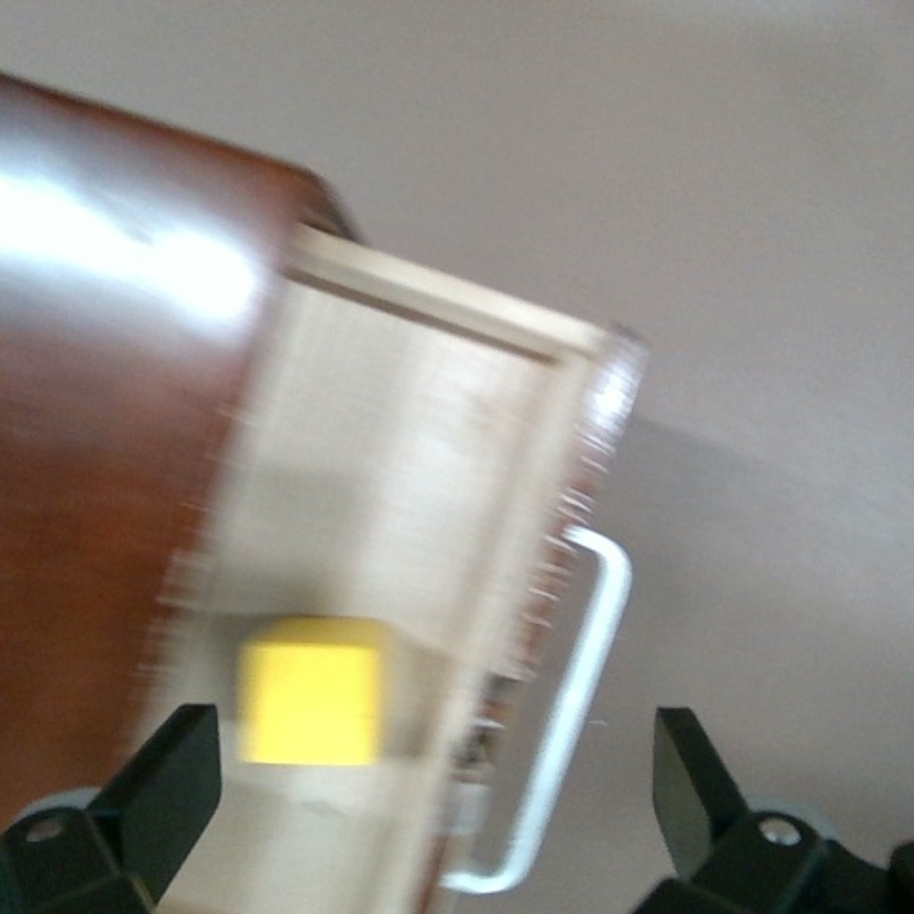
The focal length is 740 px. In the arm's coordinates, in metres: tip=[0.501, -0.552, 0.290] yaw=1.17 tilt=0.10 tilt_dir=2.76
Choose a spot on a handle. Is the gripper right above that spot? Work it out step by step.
Handle: pixel (611, 592)
Spot straight below the gripper: (461, 614)
Error right in the image ~ 0.089 m
Error up in the image ~ -0.017 m, ignoring height (the point only appears above the landing spot because of the viewpoint)
Image right, in the arm's axes = (cos(yaw), sin(yaw)) = (cos(1.17), sin(1.17)) = (0.390, 0.921)
Image up, in the arm's axes = (-sin(yaw), cos(yaw)) = (-0.921, 0.390)
Move = error right * image right + error up * image up = 0.089 * (0.390, 0.921) + (-0.017) * (-0.921, 0.390) = (0.050, 0.075) m
Goal = tip + move = (0.501, -0.552) + (0.050, 0.075) = (0.551, -0.477) m
Distance to move = sqrt(0.050**2 + 0.075**2) = 0.090 m
Lined up (within 0.02 m)? 0.090 >= 0.02, so no
